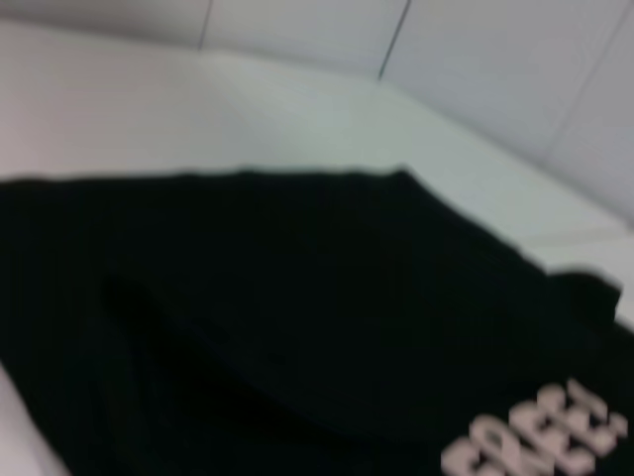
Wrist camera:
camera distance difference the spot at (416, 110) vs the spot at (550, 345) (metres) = 0.550
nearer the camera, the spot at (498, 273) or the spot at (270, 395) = spot at (270, 395)
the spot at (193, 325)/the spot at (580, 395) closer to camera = spot at (193, 325)
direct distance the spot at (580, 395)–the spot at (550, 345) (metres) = 0.056
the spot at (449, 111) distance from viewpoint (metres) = 1.076
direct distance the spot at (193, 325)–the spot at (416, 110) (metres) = 0.762
